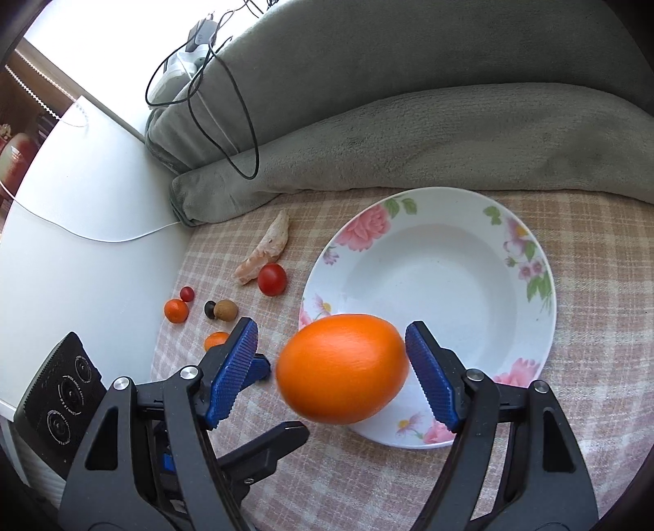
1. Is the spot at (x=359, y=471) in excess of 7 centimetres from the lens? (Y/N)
Y.
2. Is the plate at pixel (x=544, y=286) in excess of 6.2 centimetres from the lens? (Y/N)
Y.
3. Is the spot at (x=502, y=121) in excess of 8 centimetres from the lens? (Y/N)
Y.
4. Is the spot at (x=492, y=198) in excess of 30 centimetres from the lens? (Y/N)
N.
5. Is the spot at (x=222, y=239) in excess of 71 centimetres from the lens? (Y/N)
N.
